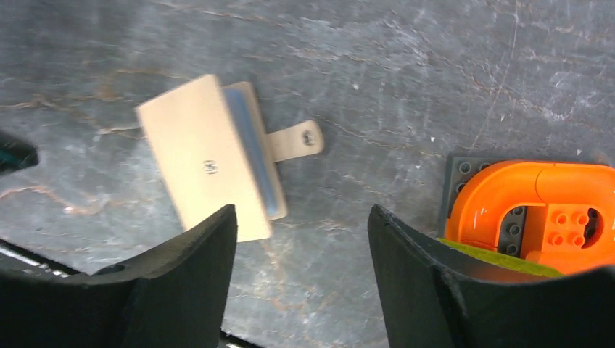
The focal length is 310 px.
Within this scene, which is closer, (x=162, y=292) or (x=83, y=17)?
(x=162, y=292)

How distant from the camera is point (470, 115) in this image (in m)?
0.240

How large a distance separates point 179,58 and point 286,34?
0.078m

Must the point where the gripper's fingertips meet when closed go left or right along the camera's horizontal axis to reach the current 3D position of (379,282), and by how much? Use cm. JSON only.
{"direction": "right", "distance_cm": 3.2}

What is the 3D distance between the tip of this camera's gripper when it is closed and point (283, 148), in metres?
0.092

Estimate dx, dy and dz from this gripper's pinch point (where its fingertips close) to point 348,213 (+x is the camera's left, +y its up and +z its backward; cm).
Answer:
(-3.5, -1.4, -9.8)

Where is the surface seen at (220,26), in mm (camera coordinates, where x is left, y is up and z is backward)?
(60, 105, -220)

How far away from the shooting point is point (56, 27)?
0.702 ft

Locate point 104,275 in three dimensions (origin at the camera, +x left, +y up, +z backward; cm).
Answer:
(4.4, -2.2, -6.8)

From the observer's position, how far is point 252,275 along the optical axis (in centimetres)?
25.2

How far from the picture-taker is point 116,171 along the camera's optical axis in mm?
232

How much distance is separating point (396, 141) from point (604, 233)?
6.58 inches

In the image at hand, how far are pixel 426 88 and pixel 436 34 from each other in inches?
1.52

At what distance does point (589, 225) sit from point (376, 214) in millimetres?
211

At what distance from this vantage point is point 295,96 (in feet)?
0.756

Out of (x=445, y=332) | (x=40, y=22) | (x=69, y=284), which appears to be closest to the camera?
(x=69, y=284)

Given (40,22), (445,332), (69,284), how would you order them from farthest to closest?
(40,22) > (445,332) > (69,284)

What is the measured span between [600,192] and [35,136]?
1.354 ft

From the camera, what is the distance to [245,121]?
0.756 ft

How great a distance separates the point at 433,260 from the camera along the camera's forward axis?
8.2 cm

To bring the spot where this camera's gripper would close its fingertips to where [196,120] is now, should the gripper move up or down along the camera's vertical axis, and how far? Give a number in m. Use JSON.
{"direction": "up", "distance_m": 0.050}

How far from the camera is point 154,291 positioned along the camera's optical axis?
0.068 m

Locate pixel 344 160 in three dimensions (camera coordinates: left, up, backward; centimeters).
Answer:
(-2.9, 1.1, -24.0)

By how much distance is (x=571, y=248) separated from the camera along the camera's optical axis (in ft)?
0.749

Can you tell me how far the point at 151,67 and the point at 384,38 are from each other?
0.168 meters

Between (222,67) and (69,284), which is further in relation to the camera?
(222,67)
